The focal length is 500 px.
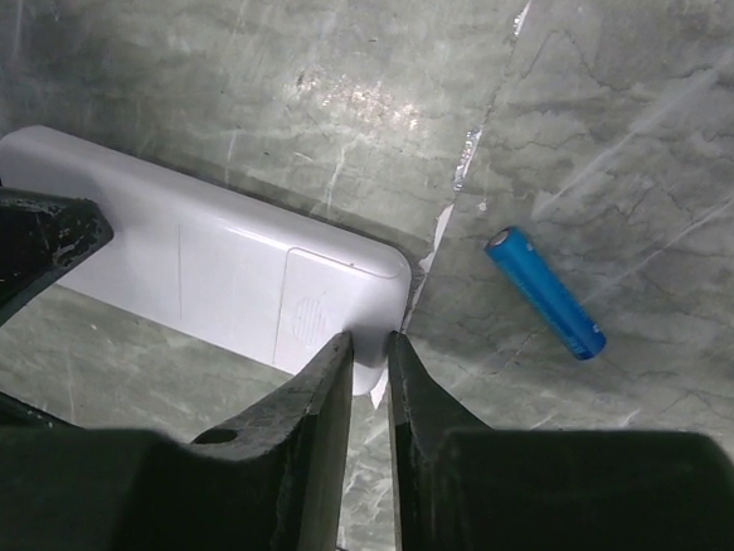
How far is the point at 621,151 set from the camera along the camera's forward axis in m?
0.12

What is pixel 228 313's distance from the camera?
6.33 inches

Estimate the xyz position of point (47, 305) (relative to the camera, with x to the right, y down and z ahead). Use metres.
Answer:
(-0.138, 0.013, 0.217)

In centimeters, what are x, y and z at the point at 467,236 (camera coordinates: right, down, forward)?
(2.9, -1.1, 13.9)

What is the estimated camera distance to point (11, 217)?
126mm

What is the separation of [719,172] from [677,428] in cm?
8.2

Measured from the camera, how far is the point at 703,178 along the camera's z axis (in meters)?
0.11

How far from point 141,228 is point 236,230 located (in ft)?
0.11

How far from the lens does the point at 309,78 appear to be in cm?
13.1

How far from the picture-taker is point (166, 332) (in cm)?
20.1

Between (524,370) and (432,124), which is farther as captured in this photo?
(524,370)

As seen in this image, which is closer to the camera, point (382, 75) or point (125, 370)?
point (382, 75)

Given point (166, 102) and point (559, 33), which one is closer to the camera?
point (559, 33)

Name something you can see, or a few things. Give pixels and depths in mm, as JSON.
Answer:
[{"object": "closed battery cover", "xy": [320, 312], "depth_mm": 148}, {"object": "remote control", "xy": [227, 265], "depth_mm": 150}]

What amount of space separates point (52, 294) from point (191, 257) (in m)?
0.10

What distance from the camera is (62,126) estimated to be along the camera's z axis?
0.17 m

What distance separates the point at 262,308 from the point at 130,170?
0.184 feet

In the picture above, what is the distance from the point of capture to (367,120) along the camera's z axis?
0.432 feet
